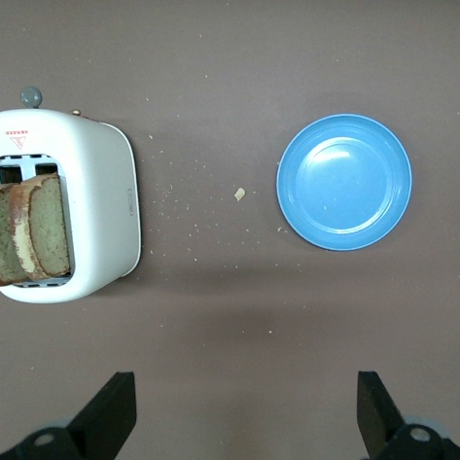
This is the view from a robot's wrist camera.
Still short of the blue plate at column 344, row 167 after the jaws advance 20 centimeters straight ahead? (yes/no)
yes

how much left or right till im lined up with the bread slice at column 36, row 204
Answer in cm. No need to be exact. Use signs: + is left.
23

left/right + up/down from the tool axis to the blue plate
Answer in cm. No need to be exact. Positive means left and down.
[-12, -13]

